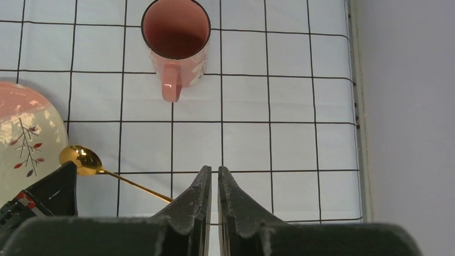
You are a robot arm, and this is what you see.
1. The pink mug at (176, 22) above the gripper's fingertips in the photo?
Yes.
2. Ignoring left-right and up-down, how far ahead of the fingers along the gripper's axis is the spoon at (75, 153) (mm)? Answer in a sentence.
Ignoring sideways offset, the spoon at (75, 153) is ahead of the fingertips along the tool axis by 131 millimeters.
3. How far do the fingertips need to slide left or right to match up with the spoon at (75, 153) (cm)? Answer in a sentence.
Relative to the jaws, the side-to-side position of the spoon at (75, 153) is 19.9 centimeters left.
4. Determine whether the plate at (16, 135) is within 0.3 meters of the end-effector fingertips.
No
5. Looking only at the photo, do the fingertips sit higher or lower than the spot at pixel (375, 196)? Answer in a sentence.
The fingertips are higher in the photo.
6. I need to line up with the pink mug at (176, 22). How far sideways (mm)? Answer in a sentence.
The side offset from the fingertips to the pink mug at (176, 22) works out to 56 millimeters left.
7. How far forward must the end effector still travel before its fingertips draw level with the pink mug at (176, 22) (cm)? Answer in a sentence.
The along-axis distance from the fingertips to the pink mug at (176, 22) works out to 27.4 centimeters.
